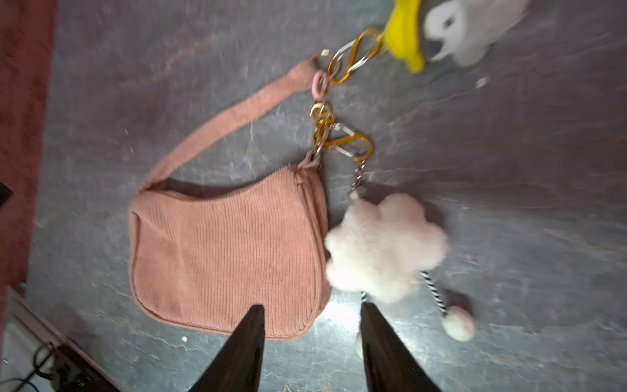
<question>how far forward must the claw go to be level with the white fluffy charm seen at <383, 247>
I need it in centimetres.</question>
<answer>6.3 cm</answer>
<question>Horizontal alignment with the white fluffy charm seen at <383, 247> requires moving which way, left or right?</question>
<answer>right</answer>
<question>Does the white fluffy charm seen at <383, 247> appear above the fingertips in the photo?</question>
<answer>yes</answer>
